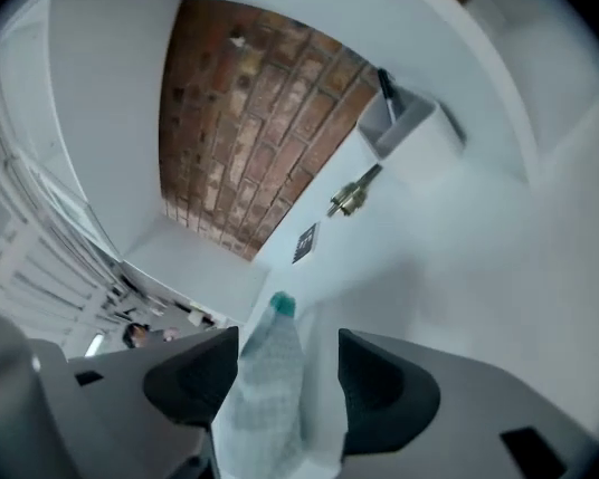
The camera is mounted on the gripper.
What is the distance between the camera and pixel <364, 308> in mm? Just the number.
173
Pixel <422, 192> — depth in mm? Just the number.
176
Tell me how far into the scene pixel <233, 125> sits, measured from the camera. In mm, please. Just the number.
365
